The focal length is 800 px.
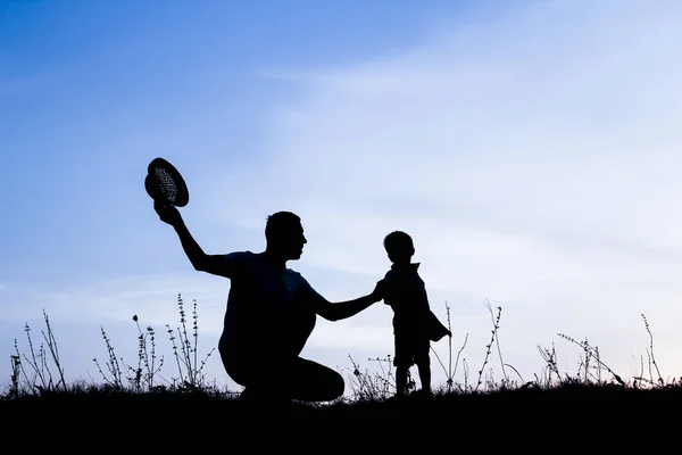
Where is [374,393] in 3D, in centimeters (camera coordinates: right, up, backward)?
(37, -181, -876)

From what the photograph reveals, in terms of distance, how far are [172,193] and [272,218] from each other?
3.00 feet

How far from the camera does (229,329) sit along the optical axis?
6.49 metres

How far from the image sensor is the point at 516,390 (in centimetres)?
871

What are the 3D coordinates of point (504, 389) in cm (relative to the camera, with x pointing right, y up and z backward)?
(179, -178, -880)

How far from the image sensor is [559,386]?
894 cm

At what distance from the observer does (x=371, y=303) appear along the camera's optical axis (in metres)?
7.82

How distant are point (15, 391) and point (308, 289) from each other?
335 cm

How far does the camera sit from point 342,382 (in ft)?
22.9

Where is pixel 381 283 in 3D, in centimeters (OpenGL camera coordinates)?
(41, -56, -803)

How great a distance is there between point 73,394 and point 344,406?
2.70 metres

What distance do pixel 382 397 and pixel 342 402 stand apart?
54 centimetres

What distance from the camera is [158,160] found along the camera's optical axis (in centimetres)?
641

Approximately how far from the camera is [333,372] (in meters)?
6.93

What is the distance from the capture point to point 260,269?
659 cm

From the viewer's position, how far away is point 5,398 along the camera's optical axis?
26.0 feet

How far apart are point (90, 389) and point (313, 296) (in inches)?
112
